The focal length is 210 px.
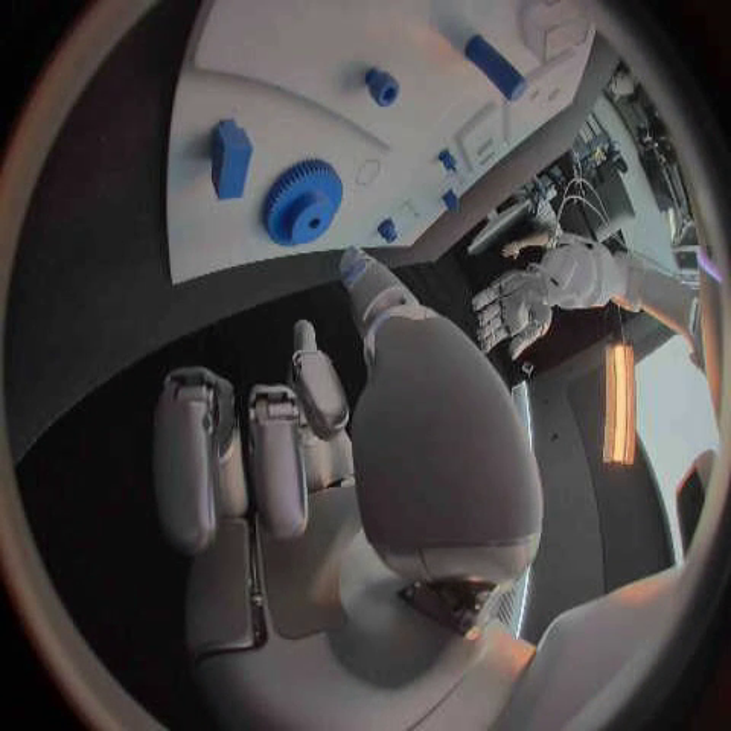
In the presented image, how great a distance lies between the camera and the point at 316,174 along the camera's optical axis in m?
0.105

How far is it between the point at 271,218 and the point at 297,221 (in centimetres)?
1.7

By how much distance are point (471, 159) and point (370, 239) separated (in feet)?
0.535

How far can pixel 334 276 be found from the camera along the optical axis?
0.320 m

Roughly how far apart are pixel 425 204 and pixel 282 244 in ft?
0.759

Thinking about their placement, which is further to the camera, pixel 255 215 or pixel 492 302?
pixel 492 302

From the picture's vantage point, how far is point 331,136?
9.8 centimetres

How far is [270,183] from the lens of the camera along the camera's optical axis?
0.340 ft

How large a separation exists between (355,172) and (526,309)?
29.1 cm

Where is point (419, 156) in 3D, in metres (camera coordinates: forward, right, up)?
(0.156, 0.058, 0.163)

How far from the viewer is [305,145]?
9.4cm

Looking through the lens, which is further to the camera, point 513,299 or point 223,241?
point 513,299

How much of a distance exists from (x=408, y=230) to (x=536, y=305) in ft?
0.760

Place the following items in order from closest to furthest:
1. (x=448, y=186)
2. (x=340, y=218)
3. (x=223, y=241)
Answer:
1. (x=223, y=241)
2. (x=340, y=218)
3. (x=448, y=186)

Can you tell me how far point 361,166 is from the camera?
0.137m

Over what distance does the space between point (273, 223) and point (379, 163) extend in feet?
0.333

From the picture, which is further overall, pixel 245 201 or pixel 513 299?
pixel 513 299

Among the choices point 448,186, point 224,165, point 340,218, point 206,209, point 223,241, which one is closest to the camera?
point 224,165

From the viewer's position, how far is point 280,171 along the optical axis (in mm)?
101

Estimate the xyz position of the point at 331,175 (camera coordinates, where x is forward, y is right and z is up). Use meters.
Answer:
(0.113, -0.019, 0.100)

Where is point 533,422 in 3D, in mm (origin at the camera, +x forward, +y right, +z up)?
(1995, 2185, -583)

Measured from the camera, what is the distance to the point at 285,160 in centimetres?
9.6

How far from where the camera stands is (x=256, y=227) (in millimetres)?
127
